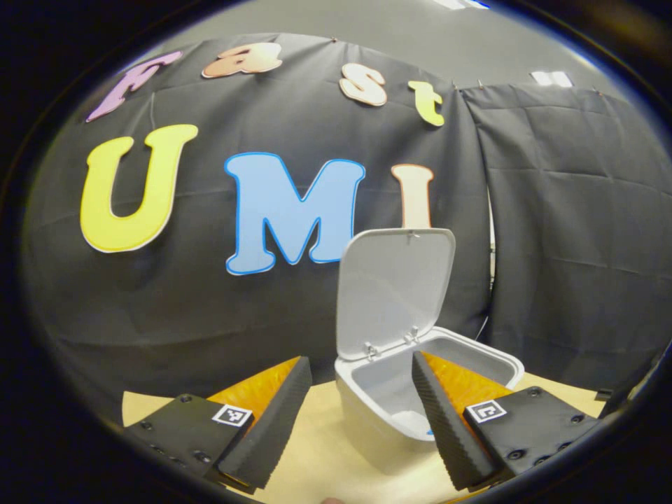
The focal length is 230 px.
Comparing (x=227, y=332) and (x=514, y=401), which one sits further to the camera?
(x=227, y=332)

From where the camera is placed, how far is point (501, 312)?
71.4 centimetres

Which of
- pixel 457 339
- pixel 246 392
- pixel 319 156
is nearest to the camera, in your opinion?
pixel 246 392

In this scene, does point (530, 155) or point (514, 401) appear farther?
point (530, 155)

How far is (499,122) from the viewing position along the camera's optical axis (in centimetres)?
68.9

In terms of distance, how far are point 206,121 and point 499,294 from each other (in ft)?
3.967

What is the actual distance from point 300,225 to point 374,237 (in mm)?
342

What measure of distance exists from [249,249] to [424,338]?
1.401 ft

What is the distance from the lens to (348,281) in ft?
0.833

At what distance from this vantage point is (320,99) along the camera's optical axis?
0.555m

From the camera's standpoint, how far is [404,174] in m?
0.708

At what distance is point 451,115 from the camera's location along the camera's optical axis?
33.02 inches

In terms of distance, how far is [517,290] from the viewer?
0.666 metres

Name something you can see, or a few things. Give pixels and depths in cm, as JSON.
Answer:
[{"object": "bin", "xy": [400, 398], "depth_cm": 33.2}]

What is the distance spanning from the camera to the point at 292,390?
9.7cm

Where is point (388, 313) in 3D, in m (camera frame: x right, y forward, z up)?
(0.072, 0.297, -0.099)

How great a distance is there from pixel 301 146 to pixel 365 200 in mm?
267

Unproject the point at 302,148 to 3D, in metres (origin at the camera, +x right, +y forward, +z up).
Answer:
(-0.097, 0.547, 0.320)
